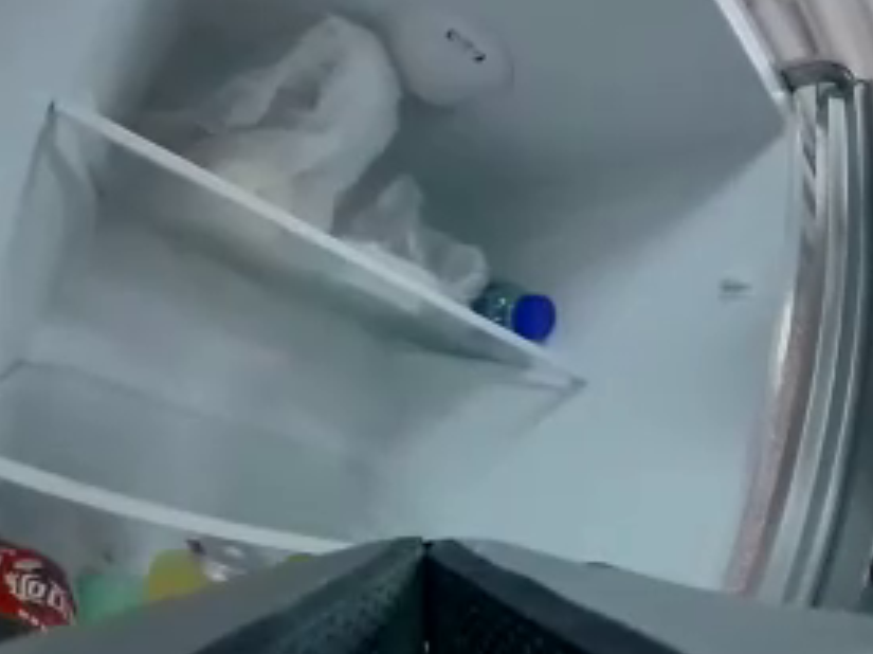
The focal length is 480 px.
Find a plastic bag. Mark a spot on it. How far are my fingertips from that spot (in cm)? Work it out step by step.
Where the fingertips would meet: pixel (460, 538), depth ≈ 11.0 cm
Plastic bag: pixel (296, 131), depth ≈ 36.0 cm
Forward = object depth - fingertip depth = 36.0 - 11.0 = 25.0 cm
Right of the fingertips ≈ -11.1 cm
Down from the fingertips ≈ -20.2 cm
Total distance = sqrt(forward^2 + right^2 + down^2) = sqrt(25.0^2 + (-11.1)^2 + (-20.2)^2) = 34.0 cm
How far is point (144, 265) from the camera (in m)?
0.45
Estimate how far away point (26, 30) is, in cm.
13.4
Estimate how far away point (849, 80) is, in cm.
28.6
